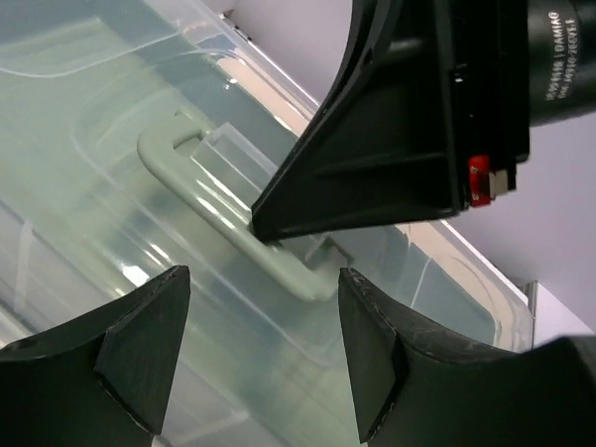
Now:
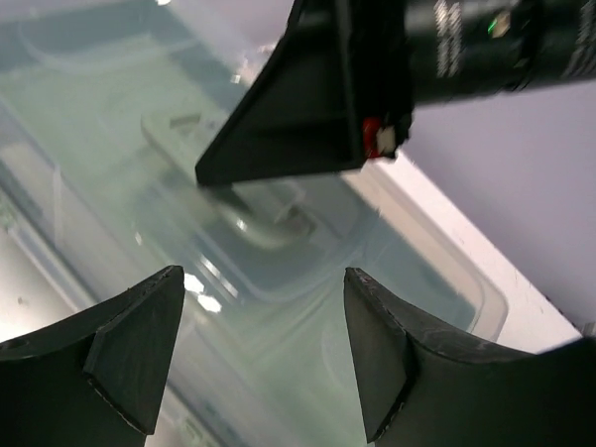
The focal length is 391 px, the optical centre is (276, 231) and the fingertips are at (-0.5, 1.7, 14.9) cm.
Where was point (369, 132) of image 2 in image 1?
[476, 174]
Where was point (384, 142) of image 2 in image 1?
[496, 185]
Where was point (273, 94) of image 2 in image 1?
[343, 132]
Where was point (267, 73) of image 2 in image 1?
[342, 110]
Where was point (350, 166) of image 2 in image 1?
[446, 213]
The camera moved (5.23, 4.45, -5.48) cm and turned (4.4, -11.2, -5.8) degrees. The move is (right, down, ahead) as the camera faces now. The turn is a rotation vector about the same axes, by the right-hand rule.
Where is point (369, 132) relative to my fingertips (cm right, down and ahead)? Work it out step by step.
In image 1: (476, 174)
Lens distortion: small
With the camera's turn undone = (476, 174) rotated by (-4.4, 11.2, 5.8) degrees = (587, 226)
Disparity in x = 587 - 369 = 218 px
Pixels from centre = 587 - 276 = 311 px
Depth = (focal length × move right - pixels from centre × move ahead) / disparity = (391 × 5.23 - 311 × (-5.48)) / 218 = (2044.93 - (-1704.28)) / 218 = 3749.21 / 218 = 17.2 cm
Right of the camera = (x - centre x) × depth / focal length = (369 - 276) × 17.2 / 391 = 4.1 cm
Down from the camera = (y - centre y) × depth / focal length = (132 - 231) × 17.2 / 391 = -4.4 cm
From the fingertips = (right, down, depth) - fingertips = (4.1, -4.4, 17.2) - (-0.5, 1.7, 14.9) = (4.6, -6.1, 2.3) cm
Would the fingertips close on that exact spot? no
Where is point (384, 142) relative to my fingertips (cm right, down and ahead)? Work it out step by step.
In image 1: (496, 185)
Lens distortion: small
With the camera's turn undone = (496, 185) rotated by (-4.4, 11.2, 5.8) degrees = (612, 241)
Disparity in x = 612 - 384 = 228 px
Pixels from centre = 612 - 276 = 336 px
Depth = (focal length × move right - pixels from centre × move ahead) / disparity = (391 × 5.23 - 336 × (-5.48)) / 228 = (2044.93 - (-1841.28)) / 228 = 3886.21 / 228 = 17.0 cm
Right of the camera = (x - centre x) × depth / focal length = (384 - 276) × 17.0 / 391 = 4.7 cm
Down from the camera = (y - centre y) × depth / focal length = (142 - 231) × 17.0 / 391 = -3.9 cm
From the fingertips = (right, down, depth) - fingertips = (4.7, -3.9, 17.0) - (-0.5, 1.7, 14.9) = (5.2, -5.6, 2.1) cm
Would the fingertips close on that exact spot? no
